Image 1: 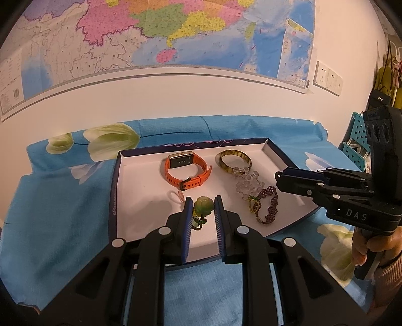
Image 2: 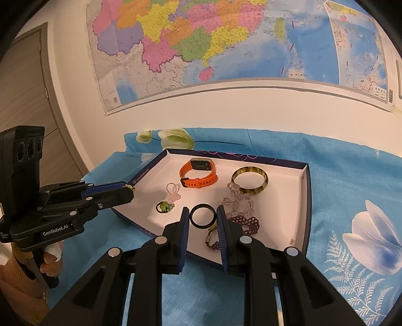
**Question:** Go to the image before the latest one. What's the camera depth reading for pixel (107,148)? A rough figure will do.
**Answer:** 28 cm

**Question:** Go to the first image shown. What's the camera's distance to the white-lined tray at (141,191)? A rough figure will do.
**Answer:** 21 cm

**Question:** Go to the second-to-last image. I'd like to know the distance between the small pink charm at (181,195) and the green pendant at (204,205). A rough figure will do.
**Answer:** 9 cm

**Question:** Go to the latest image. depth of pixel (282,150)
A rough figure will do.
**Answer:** 28 cm

